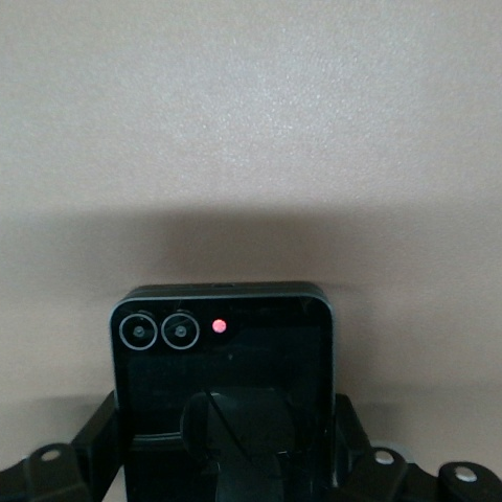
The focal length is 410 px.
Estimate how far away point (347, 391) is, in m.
0.14
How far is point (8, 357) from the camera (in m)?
0.14
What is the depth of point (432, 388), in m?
0.14
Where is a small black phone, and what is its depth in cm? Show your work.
Position in the image: (225, 365)
Endpoints: (116, 394), (332, 391)
Span in the image = √((332 - 116)² + (394 - 391)²) = 216 px
Physical span ≈ 7.2 cm
Depth = focal length · physical span / span in the image = 410 · 7.2 / 216 = 13.7 cm
